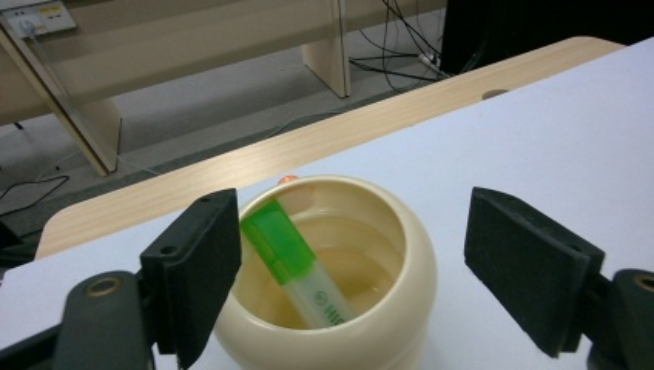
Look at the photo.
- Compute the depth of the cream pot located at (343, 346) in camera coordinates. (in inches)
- roughly 4.4 in
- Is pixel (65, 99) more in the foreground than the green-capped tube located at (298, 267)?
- no
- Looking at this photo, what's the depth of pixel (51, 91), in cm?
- roughly 137.7 cm
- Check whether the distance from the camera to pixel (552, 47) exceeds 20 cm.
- yes
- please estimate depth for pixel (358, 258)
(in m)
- roughly 0.204 m
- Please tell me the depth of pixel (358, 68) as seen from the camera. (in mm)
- roughly 2072 mm
